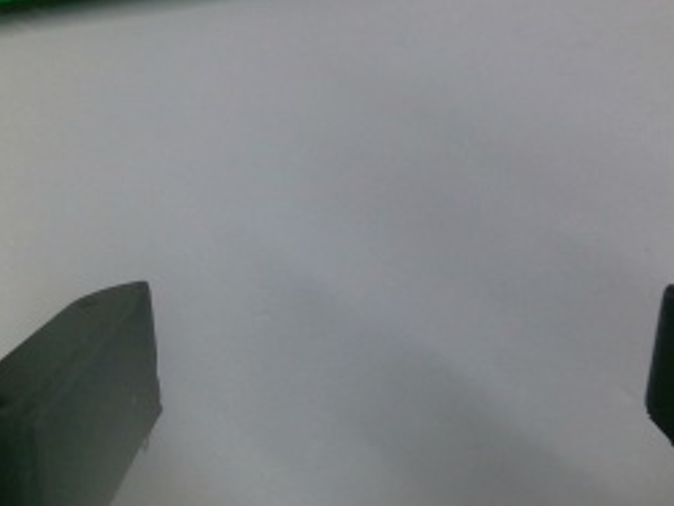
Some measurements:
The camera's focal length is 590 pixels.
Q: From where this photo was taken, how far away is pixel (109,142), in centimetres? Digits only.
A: 18.7
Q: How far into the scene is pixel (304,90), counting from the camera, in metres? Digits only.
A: 0.193
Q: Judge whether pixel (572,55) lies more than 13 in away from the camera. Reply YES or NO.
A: NO.
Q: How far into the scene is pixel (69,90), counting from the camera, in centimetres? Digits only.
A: 19.9
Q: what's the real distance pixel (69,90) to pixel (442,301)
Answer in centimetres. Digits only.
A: 14.2
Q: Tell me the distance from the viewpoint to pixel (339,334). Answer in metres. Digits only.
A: 0.152
